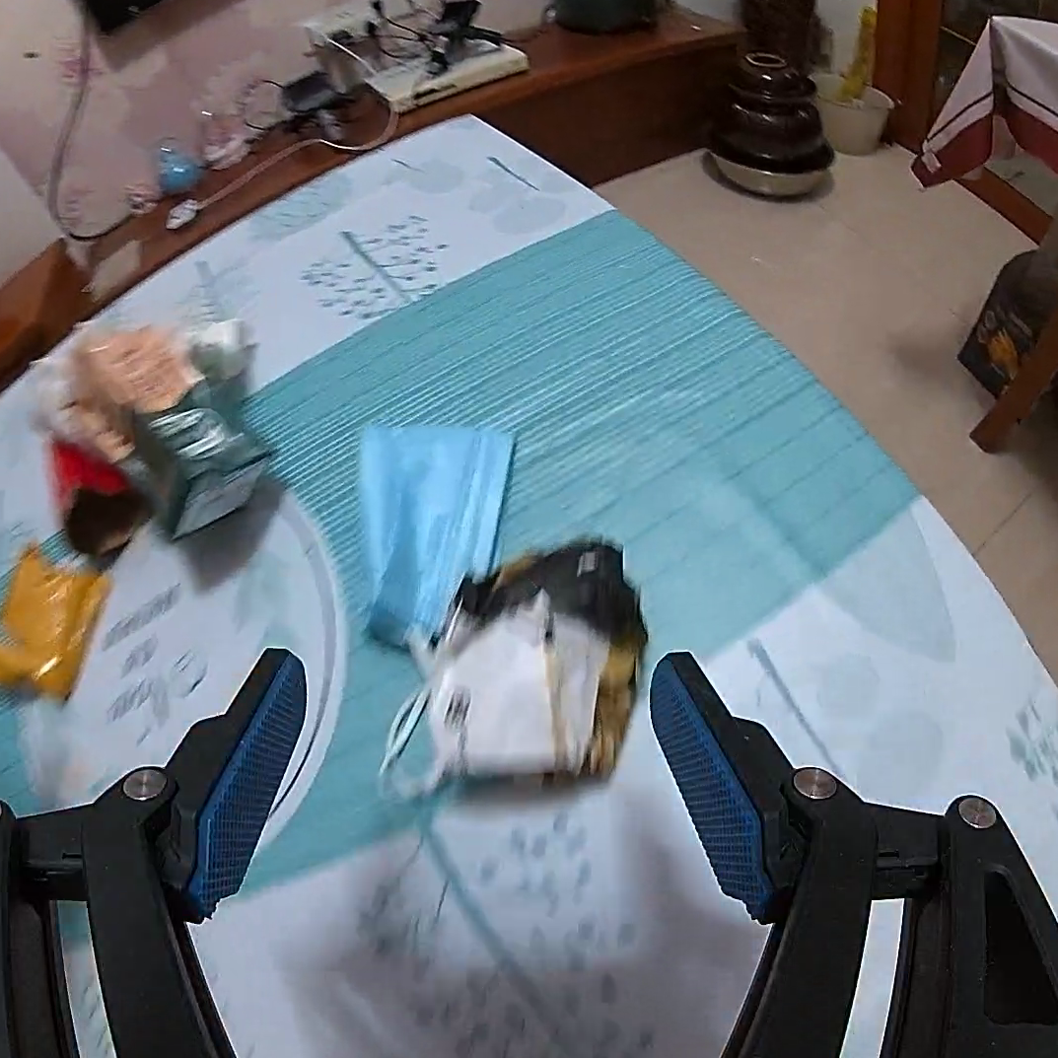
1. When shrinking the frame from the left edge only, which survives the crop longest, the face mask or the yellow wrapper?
the face mask
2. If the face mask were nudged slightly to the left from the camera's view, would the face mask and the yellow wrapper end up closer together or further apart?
closer together
